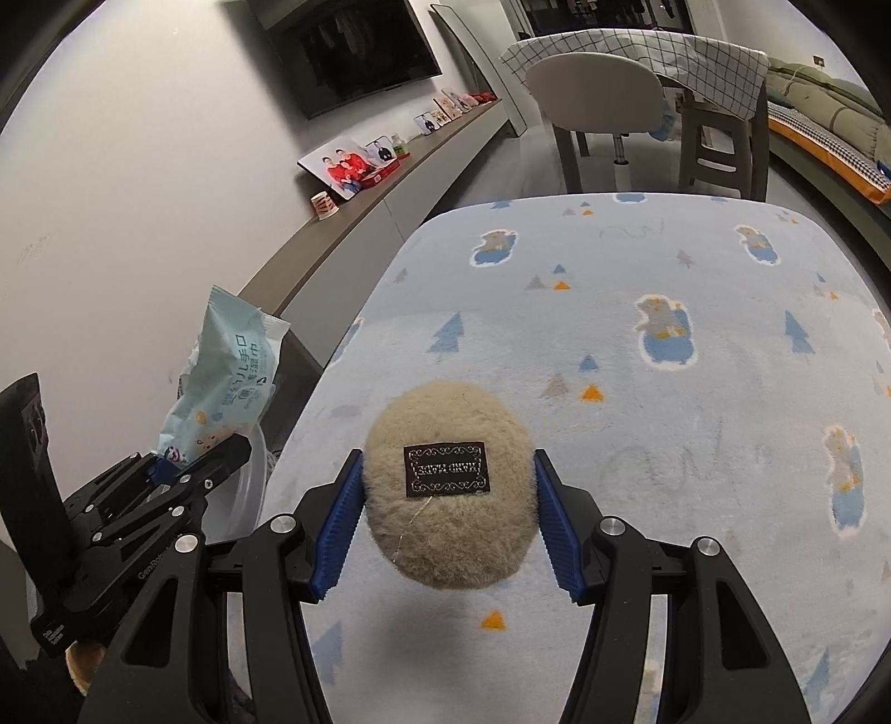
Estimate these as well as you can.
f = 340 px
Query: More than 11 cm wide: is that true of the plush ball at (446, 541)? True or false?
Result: false
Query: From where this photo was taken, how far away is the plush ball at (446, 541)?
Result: 95 mm or so.
